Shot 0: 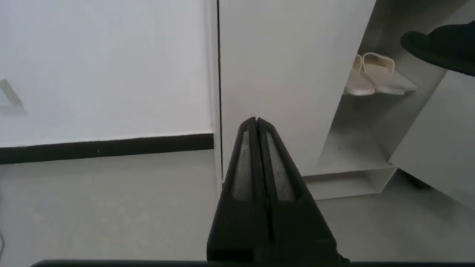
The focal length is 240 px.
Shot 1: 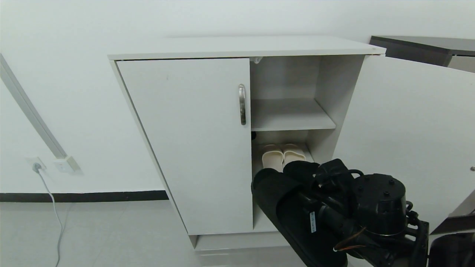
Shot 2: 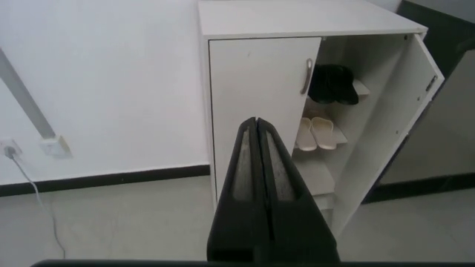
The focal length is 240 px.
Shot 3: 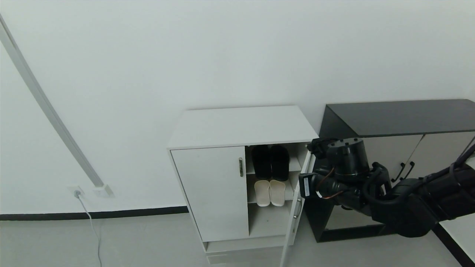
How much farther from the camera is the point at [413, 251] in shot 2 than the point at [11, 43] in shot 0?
442 millimetres
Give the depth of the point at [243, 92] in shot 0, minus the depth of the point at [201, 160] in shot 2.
-776 millimetres
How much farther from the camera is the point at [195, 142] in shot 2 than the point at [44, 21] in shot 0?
537 millimetres
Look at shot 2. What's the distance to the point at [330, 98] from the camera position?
785 millimetres
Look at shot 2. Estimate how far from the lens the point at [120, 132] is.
1068 millimetres
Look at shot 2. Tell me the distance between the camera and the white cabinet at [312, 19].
640 millimetres
